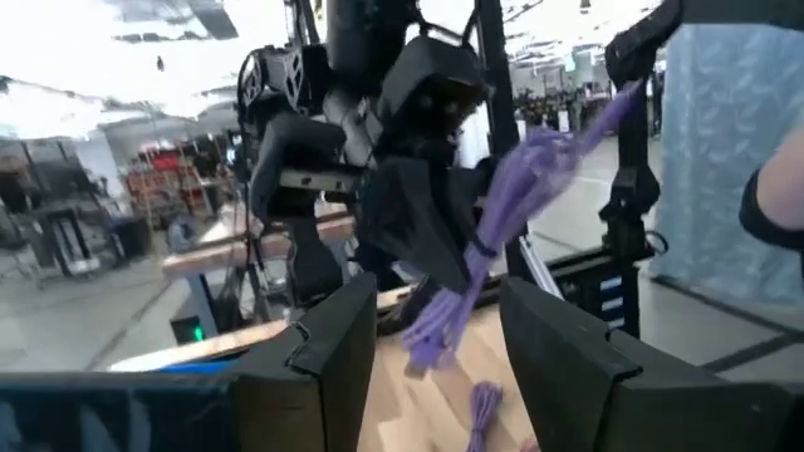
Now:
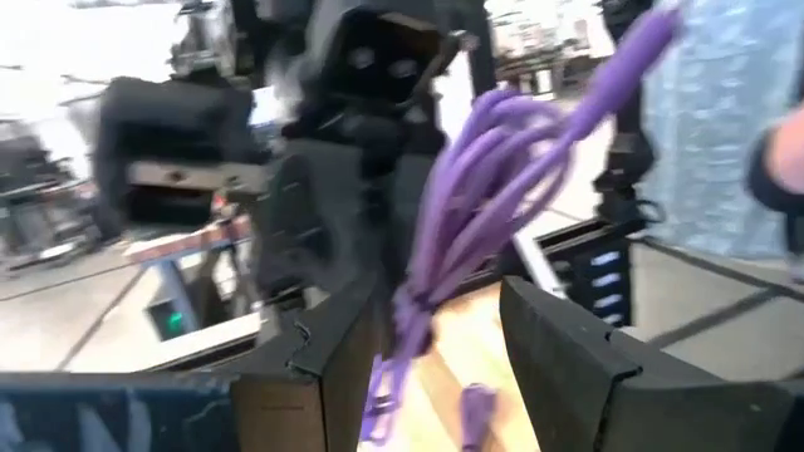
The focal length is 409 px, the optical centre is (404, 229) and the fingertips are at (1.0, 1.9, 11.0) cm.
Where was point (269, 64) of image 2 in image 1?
[328, 100]
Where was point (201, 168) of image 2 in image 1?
[320, 175]
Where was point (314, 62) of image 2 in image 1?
[394, 103]
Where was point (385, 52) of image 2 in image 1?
[439, 98]
